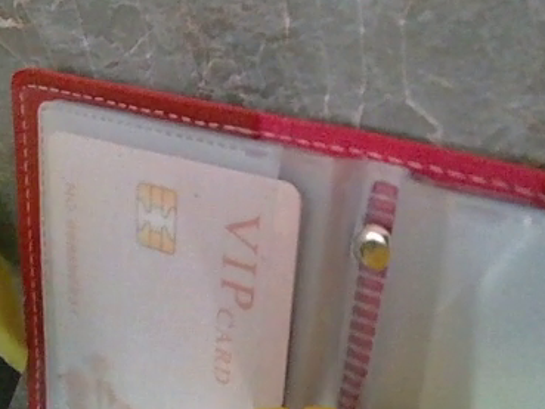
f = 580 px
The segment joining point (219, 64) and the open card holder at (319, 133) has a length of 1 in.
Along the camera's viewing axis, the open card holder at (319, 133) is 3 in out.
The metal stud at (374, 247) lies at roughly 3 in from the camera.
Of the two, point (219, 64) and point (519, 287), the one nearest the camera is point (519, 287).
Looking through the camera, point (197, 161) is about 4 in away.
